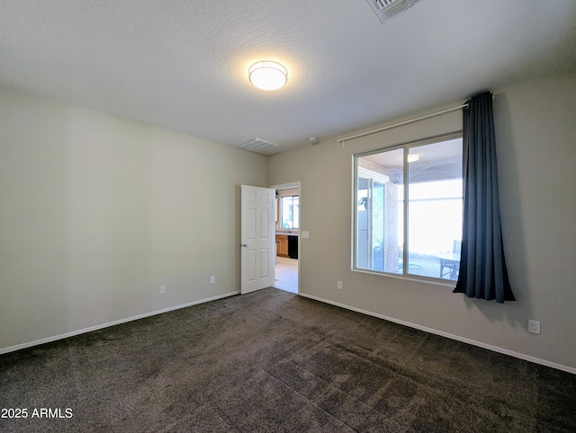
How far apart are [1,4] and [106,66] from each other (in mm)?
650

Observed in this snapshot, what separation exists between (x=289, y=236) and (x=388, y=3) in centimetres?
762

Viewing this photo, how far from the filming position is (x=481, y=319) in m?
2.61

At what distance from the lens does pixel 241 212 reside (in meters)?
4.50

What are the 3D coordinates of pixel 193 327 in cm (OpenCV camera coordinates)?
(-122, 144, 309)

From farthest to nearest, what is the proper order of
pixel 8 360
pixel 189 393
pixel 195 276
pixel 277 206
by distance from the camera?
pixel 277 206 > pixel 195 276 > pixel 8 360 > pixel 189 393

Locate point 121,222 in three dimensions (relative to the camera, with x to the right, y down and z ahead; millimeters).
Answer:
(-2257, 79, 3234)

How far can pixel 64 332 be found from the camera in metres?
2.80

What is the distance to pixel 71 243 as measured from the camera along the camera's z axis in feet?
9.38

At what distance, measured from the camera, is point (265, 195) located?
492 centimetres

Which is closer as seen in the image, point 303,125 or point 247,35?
point 247,35

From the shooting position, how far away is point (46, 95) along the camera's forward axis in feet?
8.72

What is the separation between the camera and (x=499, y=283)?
7.84ft

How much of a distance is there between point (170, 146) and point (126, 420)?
330 centimetres

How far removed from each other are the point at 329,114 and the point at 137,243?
319 cm

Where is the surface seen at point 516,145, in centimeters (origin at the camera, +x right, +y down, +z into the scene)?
(234, -72, 245)

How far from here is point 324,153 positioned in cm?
412

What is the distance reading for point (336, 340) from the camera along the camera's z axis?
8.98 ft

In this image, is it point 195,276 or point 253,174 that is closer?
point 195,276

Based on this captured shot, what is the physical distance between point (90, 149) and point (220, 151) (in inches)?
73.6

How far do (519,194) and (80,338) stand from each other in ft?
16.6

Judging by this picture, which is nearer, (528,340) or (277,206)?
(528,340)

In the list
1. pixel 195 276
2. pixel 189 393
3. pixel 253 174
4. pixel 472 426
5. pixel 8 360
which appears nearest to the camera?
pixel 472 426
